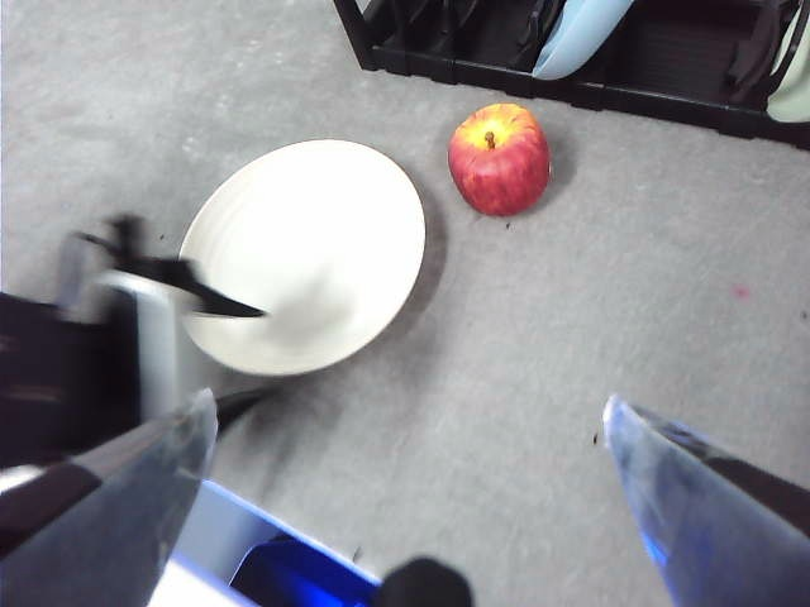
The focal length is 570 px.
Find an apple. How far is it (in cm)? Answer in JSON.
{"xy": [499, 157], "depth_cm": 37.5}
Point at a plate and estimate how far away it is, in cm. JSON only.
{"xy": [310, 237], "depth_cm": 46.3}
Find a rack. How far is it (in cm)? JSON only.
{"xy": [662, 63], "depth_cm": 44.5}
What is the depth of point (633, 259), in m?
0.39
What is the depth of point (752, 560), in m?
0.09
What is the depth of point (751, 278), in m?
0.37
